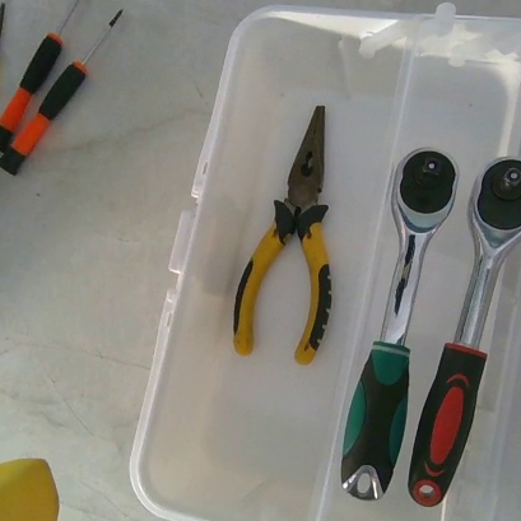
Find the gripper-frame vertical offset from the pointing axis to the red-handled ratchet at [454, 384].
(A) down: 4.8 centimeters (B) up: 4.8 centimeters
A
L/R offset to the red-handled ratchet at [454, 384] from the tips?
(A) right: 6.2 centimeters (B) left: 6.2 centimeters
A
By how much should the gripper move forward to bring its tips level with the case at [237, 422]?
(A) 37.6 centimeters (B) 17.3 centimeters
B
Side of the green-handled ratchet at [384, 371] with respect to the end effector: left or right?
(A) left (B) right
B
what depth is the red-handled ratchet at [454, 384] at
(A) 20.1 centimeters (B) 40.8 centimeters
A
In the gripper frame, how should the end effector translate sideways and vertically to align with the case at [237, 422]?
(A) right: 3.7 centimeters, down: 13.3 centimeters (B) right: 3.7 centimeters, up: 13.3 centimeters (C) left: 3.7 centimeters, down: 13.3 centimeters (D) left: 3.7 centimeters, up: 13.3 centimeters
C
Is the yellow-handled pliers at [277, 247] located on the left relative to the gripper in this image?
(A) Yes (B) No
A
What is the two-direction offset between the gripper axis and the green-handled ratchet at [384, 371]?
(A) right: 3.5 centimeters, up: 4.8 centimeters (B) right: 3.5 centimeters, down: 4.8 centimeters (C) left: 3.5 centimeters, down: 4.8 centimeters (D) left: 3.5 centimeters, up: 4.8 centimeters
B
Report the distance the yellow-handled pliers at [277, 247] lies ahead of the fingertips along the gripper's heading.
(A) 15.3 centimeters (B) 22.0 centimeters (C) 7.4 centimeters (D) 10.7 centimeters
B
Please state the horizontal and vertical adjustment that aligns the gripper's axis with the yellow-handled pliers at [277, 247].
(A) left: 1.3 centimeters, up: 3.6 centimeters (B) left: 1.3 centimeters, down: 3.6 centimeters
B
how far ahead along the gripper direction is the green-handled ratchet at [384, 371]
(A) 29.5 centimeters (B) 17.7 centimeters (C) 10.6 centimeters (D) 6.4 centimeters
C
